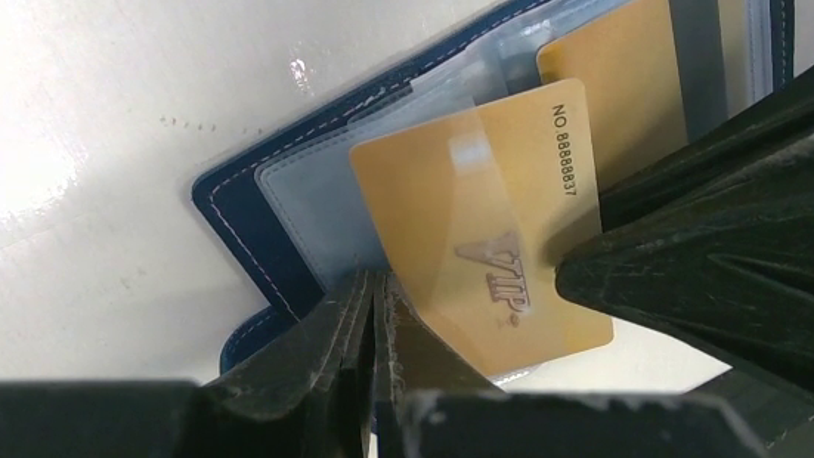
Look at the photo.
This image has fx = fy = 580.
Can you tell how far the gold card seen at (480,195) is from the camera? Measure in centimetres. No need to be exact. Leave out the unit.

14

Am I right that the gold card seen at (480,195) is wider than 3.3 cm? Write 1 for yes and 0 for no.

1

